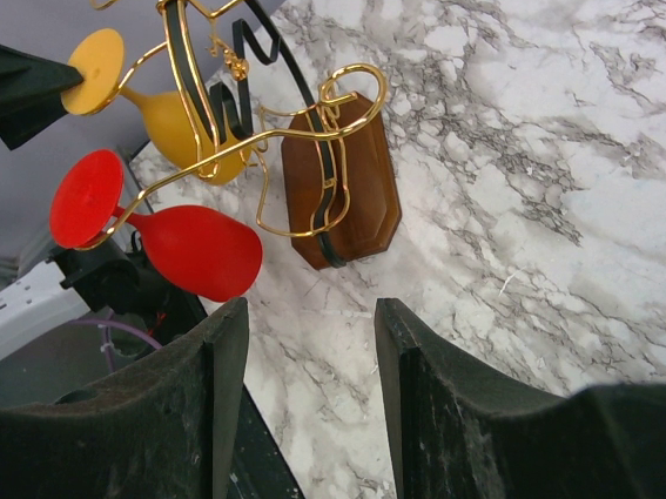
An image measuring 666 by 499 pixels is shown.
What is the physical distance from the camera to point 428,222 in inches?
19.88

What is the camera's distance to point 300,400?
51.4cm

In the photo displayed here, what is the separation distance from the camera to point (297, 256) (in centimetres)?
56.6

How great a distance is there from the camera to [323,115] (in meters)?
0.556

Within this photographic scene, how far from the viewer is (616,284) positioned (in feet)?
1.355

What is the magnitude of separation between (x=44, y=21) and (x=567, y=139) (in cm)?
64.7

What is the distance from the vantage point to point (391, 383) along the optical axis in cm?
11.4

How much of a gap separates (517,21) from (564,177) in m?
0.201

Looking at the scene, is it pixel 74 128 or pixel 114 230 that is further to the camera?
pixel 74 128

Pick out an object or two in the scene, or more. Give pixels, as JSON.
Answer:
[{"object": "rack", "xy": [340, 187]}]

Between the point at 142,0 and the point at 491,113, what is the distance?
1.620 feet

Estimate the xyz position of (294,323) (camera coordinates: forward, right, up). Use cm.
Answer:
(54.3, -4.5, -8.7)

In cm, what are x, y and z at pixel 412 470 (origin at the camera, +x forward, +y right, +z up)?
(9.0, 1.6, -4.3)

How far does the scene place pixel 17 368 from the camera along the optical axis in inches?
29.00

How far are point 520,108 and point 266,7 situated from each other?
435 millimetres

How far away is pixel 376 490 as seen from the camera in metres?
0.455

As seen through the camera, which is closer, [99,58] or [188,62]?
[188,62]

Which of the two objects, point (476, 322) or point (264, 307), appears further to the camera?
point (264, 307)
